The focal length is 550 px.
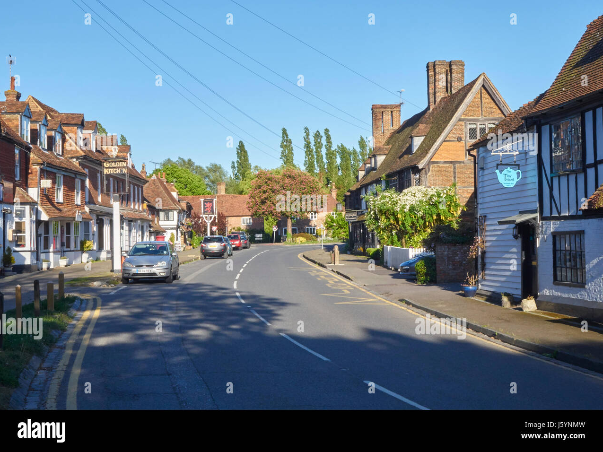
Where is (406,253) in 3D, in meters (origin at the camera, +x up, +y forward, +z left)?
(-1.35, 27.35, -5.20)

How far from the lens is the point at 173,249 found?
2376cm

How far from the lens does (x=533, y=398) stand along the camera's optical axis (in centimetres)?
691

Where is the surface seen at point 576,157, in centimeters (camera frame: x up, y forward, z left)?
(165, 1328, -665)

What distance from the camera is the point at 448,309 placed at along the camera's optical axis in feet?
48.5

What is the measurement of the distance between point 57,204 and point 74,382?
27291mm

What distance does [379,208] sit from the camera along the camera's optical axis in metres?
28.9

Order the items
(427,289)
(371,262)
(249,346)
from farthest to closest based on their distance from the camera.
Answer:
(371,262) > (427,289) > (249,346)

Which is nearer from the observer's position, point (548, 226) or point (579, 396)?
point (579, 396)

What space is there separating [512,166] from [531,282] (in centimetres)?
329

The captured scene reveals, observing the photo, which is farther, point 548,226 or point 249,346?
point 548,226

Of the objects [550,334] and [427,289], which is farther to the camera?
[427,289]

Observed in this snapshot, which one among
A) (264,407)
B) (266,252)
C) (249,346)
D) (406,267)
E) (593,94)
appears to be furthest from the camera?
(266,252)

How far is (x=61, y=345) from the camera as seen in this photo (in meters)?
10.3

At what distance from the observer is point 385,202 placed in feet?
93.2

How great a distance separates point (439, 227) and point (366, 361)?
46.0 ft

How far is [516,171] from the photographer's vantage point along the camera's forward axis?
50.9 ft

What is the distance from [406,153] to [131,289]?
23172 mm

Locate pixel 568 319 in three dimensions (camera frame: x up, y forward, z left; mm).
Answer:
(-2204, 12971, -6305)

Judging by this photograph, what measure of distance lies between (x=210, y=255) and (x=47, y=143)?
14.4m

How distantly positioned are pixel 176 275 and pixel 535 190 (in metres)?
15.1

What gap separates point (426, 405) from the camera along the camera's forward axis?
6.44 m

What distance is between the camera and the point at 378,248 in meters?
37.2
